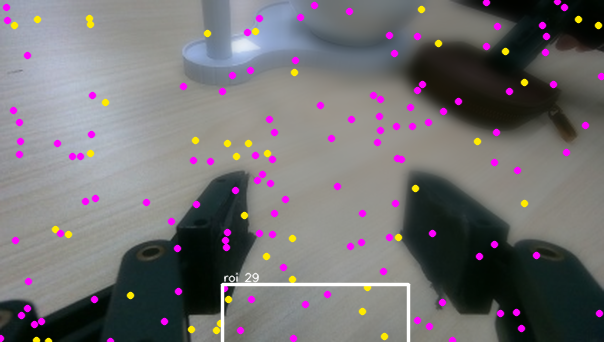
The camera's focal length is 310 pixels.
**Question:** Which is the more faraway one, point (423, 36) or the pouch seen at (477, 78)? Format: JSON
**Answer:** {"answer": "point (423, 36)"}

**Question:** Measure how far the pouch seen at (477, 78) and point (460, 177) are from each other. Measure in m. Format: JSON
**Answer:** {"answer_m": 0.099}

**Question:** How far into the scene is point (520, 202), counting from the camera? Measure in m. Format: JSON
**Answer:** {"answer_m": 0.178}

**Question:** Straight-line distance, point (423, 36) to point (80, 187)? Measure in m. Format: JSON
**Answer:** {"answer_m": 0.391}

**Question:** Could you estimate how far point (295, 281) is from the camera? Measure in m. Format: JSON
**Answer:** {"answer_m": 0.127}

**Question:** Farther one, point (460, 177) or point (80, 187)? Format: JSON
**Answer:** {"answer": "point (460, 177)"}

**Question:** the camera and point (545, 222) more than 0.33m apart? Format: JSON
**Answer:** {"answer": false}

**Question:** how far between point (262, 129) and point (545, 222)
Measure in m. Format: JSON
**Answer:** {"answer_m": 0.171}

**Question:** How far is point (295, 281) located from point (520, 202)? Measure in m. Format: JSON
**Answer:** {"answer_m": 0.142}

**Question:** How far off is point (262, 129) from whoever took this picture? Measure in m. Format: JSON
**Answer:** {"answer_m": 0.200}

